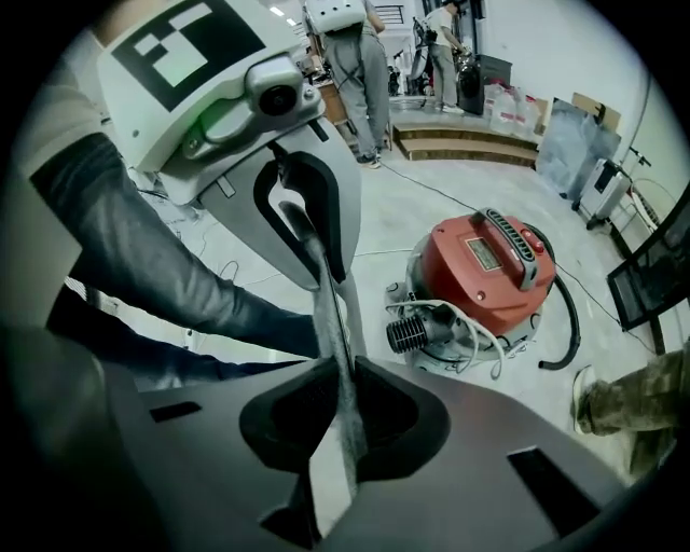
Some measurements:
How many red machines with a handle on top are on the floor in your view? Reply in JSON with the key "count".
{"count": 1}
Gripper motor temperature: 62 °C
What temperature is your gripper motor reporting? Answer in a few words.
62 °C
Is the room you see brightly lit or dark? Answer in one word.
Bright
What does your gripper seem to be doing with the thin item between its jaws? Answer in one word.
Holding
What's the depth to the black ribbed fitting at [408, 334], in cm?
21.9cm
